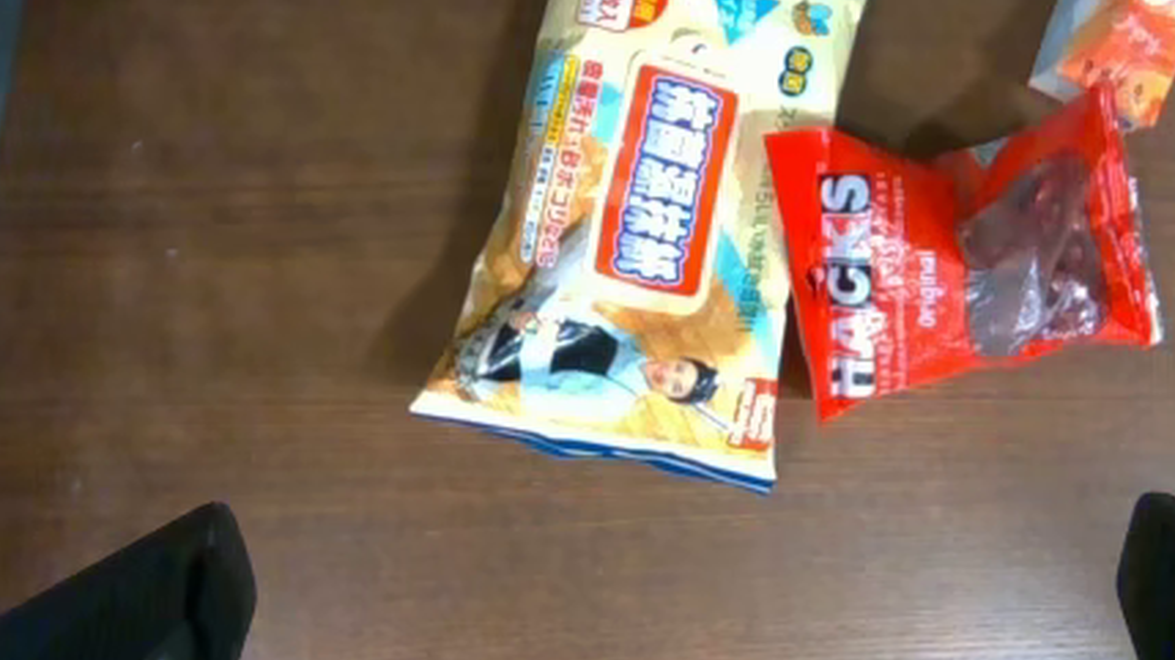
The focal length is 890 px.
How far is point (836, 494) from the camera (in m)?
0.36
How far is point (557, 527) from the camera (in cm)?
34.6
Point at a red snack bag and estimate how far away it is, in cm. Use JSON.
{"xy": [968, 258], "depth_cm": 34.1}
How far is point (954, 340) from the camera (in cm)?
33.7
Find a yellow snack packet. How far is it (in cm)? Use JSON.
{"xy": [614, 354], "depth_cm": 32.2}
